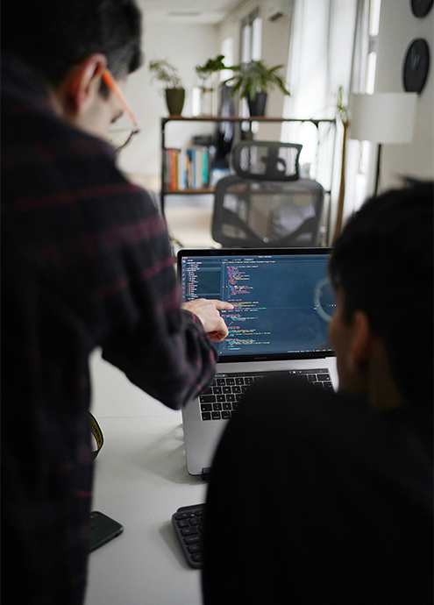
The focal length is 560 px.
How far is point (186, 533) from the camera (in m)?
0.88
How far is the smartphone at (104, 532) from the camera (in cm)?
88.5
